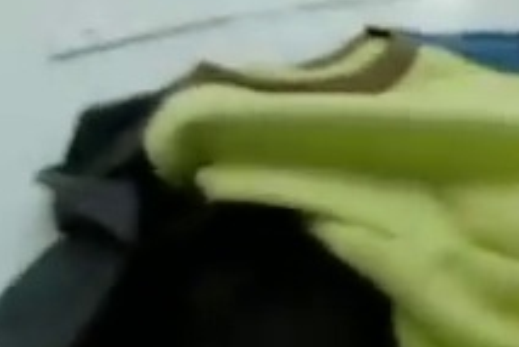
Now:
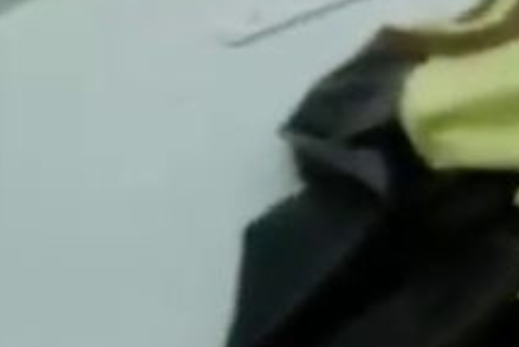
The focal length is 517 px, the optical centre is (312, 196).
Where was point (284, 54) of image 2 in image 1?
[98, 79]
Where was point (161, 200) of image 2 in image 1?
out of view
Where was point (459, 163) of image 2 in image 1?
moved
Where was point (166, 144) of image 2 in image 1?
out of view
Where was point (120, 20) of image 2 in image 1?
out of view
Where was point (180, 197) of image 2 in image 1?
out of view
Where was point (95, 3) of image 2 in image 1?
out of view
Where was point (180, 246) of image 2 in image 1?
out of view
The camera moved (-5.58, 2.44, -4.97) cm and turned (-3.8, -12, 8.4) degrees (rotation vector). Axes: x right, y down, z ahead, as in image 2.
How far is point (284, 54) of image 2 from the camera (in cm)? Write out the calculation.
Match in image 1: (98, 79)
Lens distortion: too large to triangulate
Estimated depth ≈ 34.2 cm
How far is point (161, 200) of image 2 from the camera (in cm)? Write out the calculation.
Match in image 1: out of view, so can't triangulate
Estimated depth ≈ 25.7 cm
